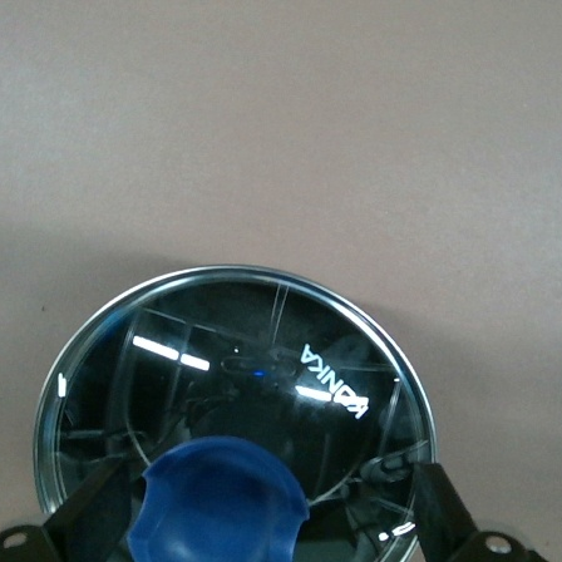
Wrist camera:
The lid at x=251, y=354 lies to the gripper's left.
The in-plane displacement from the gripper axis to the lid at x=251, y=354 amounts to 0.014 m to the left and 0.035 m up.
